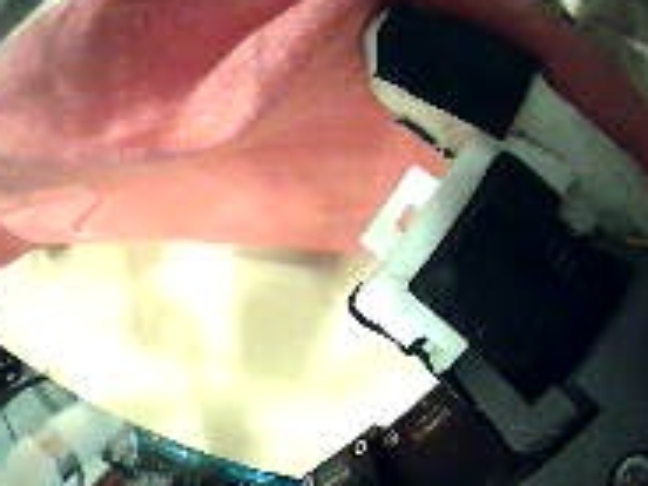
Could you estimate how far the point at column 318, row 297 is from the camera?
Close to 23.9 centimeters.
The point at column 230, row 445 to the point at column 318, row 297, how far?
~22.8 centimeters
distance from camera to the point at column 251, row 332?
24.5 centimeters.
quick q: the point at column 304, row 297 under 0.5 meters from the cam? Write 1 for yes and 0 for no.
1
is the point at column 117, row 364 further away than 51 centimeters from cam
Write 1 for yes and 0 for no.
0
